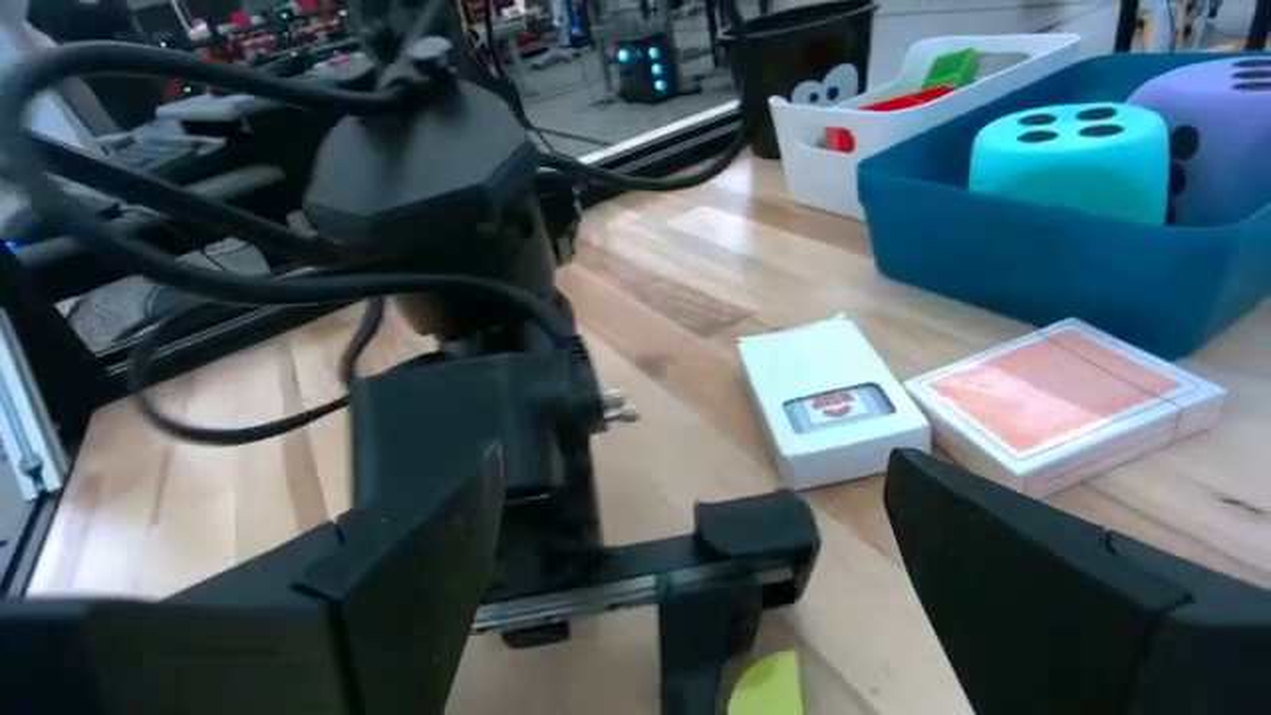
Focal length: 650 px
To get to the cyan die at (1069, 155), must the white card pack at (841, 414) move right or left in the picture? Right
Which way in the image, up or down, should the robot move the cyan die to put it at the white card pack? Down
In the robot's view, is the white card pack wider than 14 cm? No
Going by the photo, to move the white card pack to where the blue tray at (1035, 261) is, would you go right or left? Right
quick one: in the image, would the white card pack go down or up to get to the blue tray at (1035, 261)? Up
